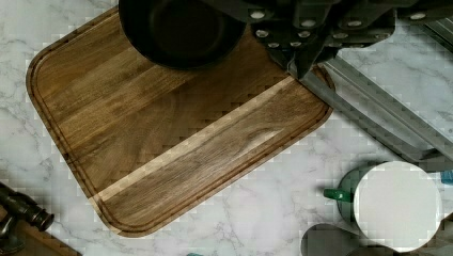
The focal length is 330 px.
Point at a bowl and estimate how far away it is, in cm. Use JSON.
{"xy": [178, 32], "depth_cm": 49.3}
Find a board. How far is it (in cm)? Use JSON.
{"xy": [176, 128], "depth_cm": 48.5}
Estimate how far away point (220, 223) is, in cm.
47.9
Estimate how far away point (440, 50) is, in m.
0.522
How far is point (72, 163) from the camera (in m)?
0.477
